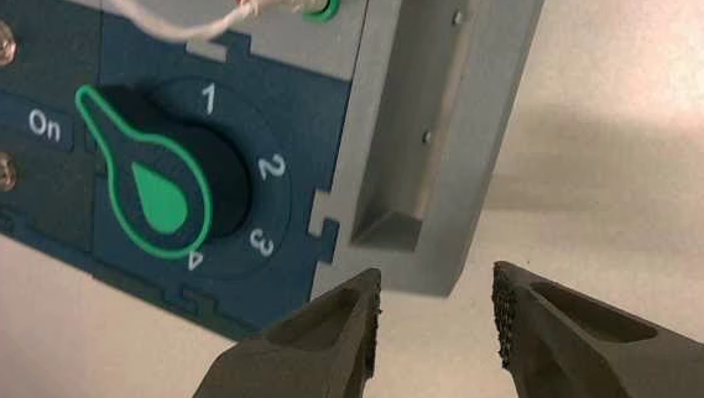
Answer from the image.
The point at (240, 97) or the grey handle at (491, 105), which one's closer?
the grey handle at (491, 105)
Next: the point at (267, 167) or the point at (145, 292), which is closer to the camera?
the point at (267, 167)
From where this photo was taken, how far away is the point at (640, 360)?
7.8 cm
Next: depth of the point at (158, 106) minus depth of the point at (257, 364).
11.4 cm
Based on this photo, what's the distance between the grey handle at (491, 105) and the point at (257, 364)?
10.0 cm
If I drew a straight line from the point at (240, 97) to the point at (158, 106), how long would it be?
3.6 cm
Find the distance between the point at (84, 277) and the camera.
37.5 cm
